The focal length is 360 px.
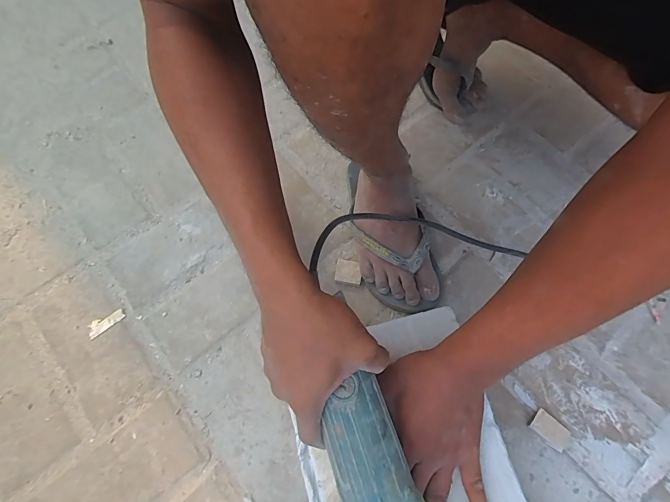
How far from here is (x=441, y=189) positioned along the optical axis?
1.827ft

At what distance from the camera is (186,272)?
1.688 feet

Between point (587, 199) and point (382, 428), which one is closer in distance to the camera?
point (587, 199)

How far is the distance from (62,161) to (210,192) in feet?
1.544

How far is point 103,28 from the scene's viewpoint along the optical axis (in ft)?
2.257

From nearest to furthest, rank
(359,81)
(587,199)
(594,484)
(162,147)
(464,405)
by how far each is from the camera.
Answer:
(359,81)
(587,199)
(464,405)
(594,484)
(162,147)

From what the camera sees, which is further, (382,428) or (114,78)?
(114,78)

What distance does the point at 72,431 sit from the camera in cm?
44.1

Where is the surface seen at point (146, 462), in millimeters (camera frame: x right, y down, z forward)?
(-220, 247, 424)

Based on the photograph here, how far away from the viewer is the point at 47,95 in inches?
24.63

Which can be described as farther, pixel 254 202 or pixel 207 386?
pixel 207 386

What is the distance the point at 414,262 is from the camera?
0.466 metres

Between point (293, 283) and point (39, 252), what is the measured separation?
1.593ft

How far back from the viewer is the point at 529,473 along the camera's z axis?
16.31 inches

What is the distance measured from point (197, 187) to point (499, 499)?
546mm

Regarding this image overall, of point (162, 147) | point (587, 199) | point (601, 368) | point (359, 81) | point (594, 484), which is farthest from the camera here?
point (162, 147)

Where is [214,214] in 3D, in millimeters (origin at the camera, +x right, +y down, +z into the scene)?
(-183, -55, 551)

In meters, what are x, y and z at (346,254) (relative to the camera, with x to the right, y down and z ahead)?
(0.016, 0.005, 0.522)

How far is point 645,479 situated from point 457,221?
37.1cm

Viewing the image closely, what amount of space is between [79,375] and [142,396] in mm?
90

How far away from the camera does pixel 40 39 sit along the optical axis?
690mm

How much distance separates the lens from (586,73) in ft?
1.455

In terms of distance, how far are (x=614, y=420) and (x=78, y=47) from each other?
1030mm
